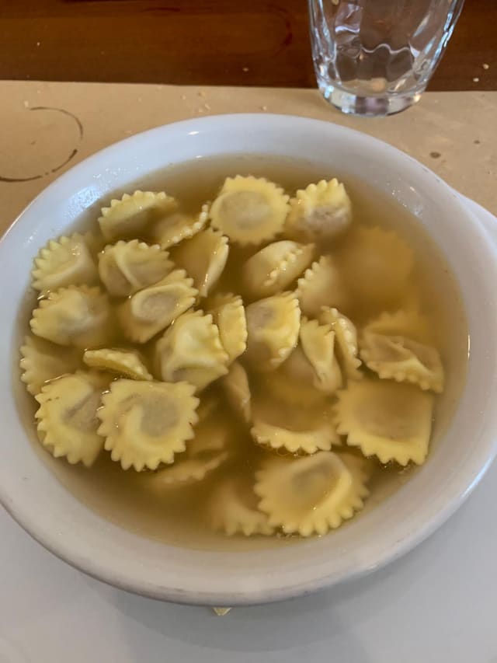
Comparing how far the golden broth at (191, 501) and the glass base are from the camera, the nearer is the golden broth.
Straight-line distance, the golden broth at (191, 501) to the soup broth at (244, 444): 1.1 in.
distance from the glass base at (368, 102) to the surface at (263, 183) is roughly 4.5 in
